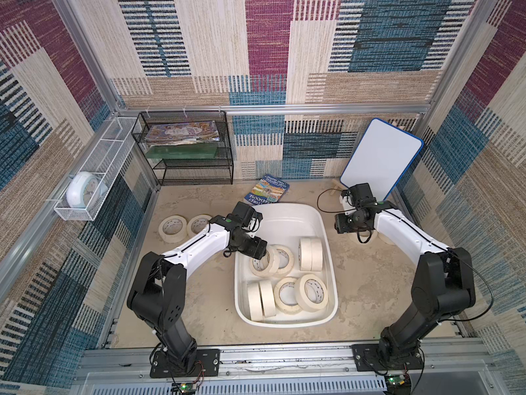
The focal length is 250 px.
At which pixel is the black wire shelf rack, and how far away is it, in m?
(204, 157), 0.955 m
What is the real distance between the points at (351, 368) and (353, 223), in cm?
43.1
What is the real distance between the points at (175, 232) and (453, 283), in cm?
93.1
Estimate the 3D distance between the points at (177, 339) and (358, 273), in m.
0.66
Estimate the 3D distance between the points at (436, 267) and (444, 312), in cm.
9.1
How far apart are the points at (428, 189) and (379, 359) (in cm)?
68.1
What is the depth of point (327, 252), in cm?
88.5
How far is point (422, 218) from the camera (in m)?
1.06
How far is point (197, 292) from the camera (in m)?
0.89
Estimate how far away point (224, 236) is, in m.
0.62
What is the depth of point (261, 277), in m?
0.89
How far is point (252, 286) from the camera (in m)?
0.79
